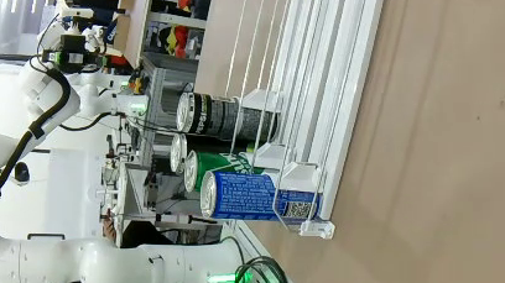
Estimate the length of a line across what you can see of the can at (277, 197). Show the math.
Real span: about 13.9 cm
Endpoints: (200, 193), (320, 200)
Apparent span = sqrt((320 - 200)^2 + (200 - 193)^2) = 120 px
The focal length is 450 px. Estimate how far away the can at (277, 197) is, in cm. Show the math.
Depth = focal length * real span / apparent span = 450 * 13.9 / 120 = 52.1 cm
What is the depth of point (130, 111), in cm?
272.1
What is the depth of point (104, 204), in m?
2.761
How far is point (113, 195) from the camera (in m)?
2.824
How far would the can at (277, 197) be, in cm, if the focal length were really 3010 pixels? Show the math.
Depth = focal length * real span / apparent span = 3010 * 13.9 / 120 = 348.7 cm
